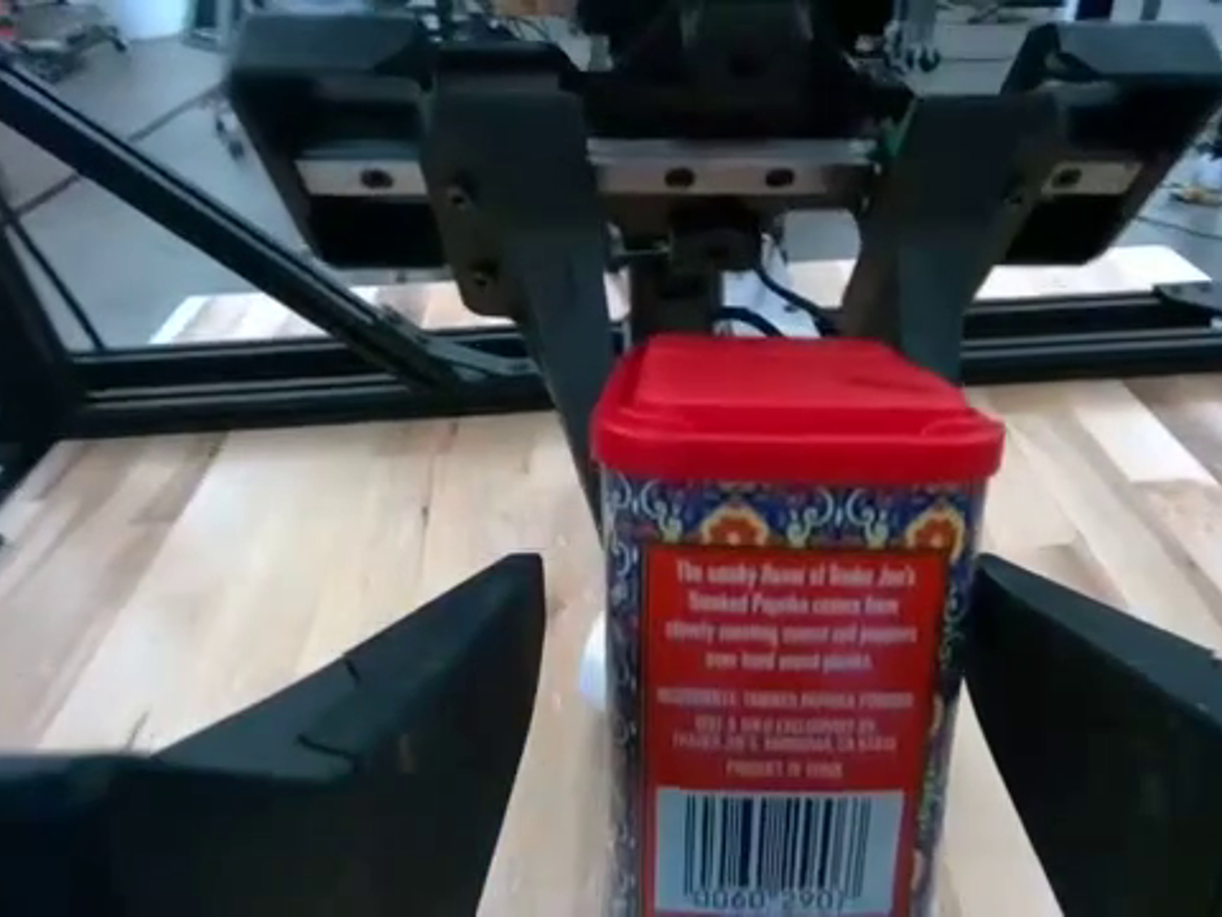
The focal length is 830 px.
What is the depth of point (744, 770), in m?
0.099
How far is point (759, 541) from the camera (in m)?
0.092
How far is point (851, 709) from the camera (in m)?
0.096
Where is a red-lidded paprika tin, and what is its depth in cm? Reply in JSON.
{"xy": [795, 457], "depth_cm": 9.0}
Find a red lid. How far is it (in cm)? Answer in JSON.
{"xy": [726, 408], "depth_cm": 9.3}
